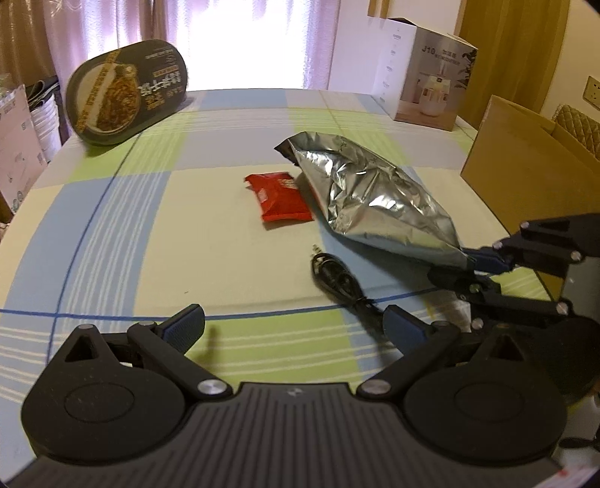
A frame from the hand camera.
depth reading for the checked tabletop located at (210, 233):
8.8 inches
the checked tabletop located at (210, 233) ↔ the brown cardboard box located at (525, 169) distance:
13.1 inches
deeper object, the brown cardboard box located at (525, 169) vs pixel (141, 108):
Pixel (141, 108)
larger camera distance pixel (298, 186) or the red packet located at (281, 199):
Pixel (298, 186)
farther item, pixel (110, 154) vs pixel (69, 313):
Pixel (110, 154)
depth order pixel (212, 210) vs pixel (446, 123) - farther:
Pixel (446, 123)
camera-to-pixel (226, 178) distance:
10.8 inches
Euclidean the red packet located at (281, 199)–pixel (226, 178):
3.0 inches
